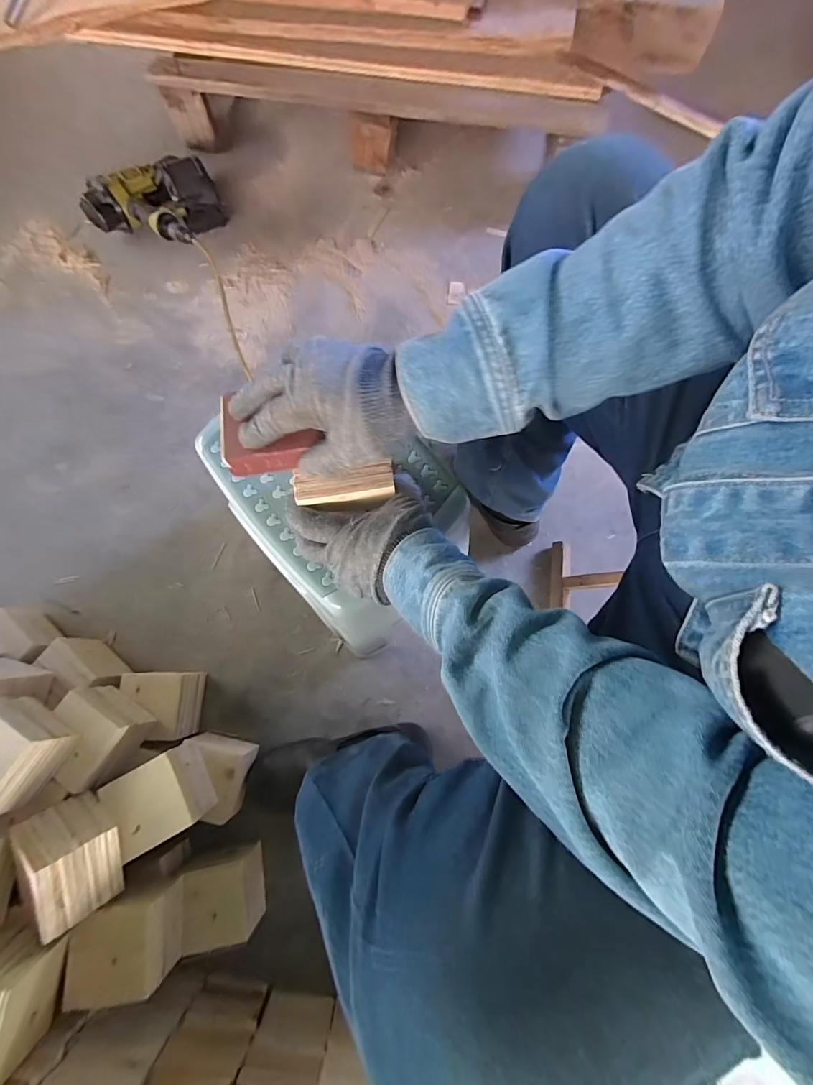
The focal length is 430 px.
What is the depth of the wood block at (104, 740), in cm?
60.5
